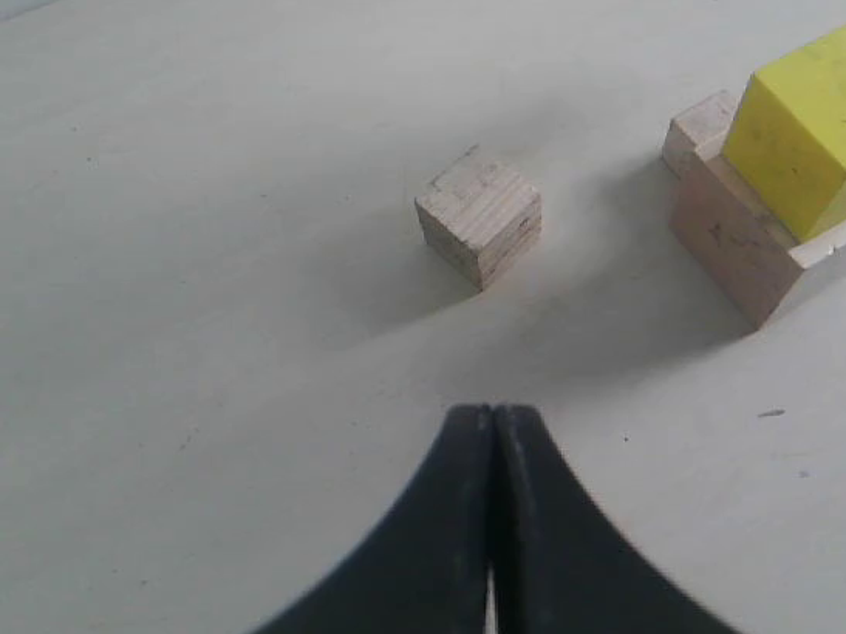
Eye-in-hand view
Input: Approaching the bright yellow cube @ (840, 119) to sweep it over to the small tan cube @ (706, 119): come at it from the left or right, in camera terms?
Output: right
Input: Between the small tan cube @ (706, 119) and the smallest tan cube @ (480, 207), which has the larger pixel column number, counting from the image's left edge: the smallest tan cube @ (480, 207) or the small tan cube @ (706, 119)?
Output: the small tan cube
